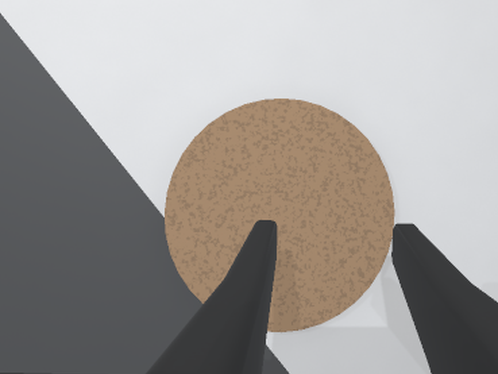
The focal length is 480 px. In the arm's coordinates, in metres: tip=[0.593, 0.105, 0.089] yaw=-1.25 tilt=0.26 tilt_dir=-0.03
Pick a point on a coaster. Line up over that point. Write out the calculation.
Coaster: pixel (293, 188)
Spot straight below the gripper: (314, 221)
Offset right in the image ≈ -0.009 m
Offset up in the image ≈ 0.014 m
Image right, in the arm's axes = (cos(yaw), sin(yaw)) = (cos(-1.25), sin(-1.25)) = (0.315, -0.949)
Image up, in the arm's axes = (-sin(yaw), cos(yaw)) = (0.949, 0.315)
Move = offset right × image right + offset up × image up = -0.009 × (0.315, -0.949) + 0.014 × (0.949, 0.315) = (0.010, 0.013) m
New position = tip + move = (0.593, 0.105) + (0.010, 0.013) = (0.603, 0.118) m
Distance to move = √(0.010² + 0.013²) = 0.016 m
Lined up to begin with (within 0.02 m)? 0.016 < 0.02, so yes
